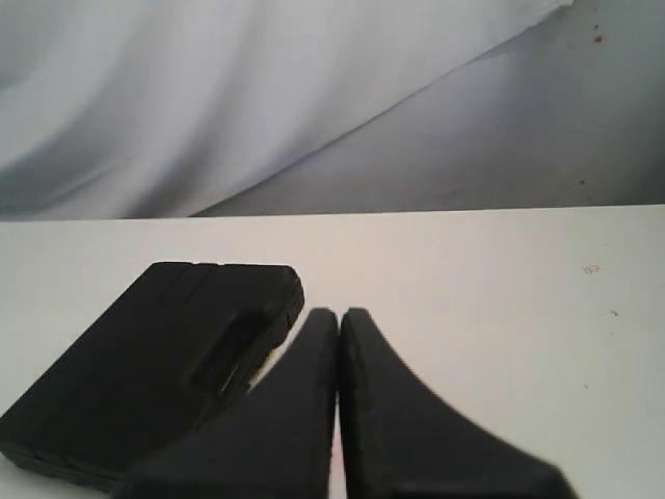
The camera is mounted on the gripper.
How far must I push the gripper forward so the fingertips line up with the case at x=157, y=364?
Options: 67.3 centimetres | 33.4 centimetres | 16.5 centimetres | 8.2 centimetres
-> 33.4 centimetres
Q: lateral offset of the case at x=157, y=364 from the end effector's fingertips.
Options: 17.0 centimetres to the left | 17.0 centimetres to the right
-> 17.0 centimetres to the left
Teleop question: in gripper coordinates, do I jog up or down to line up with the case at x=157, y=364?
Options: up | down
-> down
